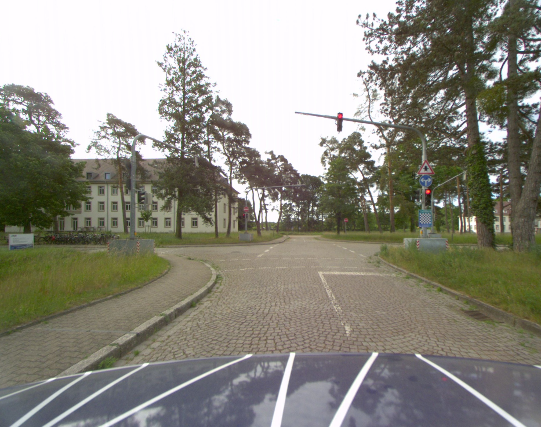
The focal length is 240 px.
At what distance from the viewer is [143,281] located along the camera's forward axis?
7.42m

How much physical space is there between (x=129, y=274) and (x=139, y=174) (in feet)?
147

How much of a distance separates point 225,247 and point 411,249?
16.1 metres

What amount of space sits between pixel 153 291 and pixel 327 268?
6.64 metres

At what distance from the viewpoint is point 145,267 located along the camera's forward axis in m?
8.64

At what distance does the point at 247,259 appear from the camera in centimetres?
1401

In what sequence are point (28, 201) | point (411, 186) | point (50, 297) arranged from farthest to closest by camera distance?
point (411, 186)
point (28, 201)
point (50, 297)

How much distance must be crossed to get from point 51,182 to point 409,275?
31.0 meters

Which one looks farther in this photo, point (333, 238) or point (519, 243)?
point (333, 238)

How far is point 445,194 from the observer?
6130 centimetres

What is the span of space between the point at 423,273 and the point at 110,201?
6359cm

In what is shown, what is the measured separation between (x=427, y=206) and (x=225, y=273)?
131 ft

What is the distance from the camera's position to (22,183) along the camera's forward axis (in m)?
24.3

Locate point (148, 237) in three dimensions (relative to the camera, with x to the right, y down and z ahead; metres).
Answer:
(-13.99, 2.88, 29.86)

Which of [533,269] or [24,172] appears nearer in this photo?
[533,269]

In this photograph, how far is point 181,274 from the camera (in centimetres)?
922

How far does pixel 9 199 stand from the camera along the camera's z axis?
23.2m

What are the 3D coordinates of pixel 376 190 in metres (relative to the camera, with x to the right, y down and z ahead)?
(14.71, -3.18, 32.62)

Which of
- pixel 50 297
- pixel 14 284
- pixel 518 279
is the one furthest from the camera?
pixel 14 284

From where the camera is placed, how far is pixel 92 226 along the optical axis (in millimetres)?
57358

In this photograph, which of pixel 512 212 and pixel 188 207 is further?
pixel 188 207

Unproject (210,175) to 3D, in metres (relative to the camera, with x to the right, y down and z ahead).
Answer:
(-7.54, -4.85, 32.75)

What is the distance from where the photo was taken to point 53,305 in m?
4.98
